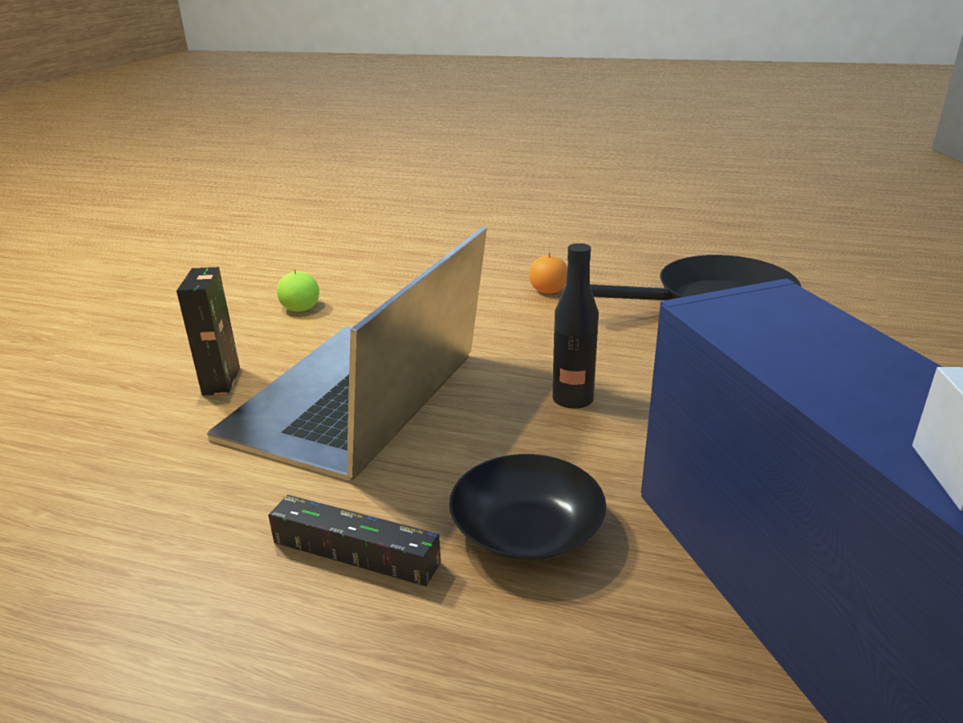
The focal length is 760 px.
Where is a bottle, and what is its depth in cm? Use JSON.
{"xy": [575, 334], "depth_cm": 101.5}
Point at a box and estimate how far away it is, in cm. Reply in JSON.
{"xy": [356, 539], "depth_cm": 79.3}
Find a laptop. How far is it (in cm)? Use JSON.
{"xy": [380, 374], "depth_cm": 91.5}
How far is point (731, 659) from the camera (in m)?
0.70
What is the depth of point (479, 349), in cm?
123.1
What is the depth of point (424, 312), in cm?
98.0
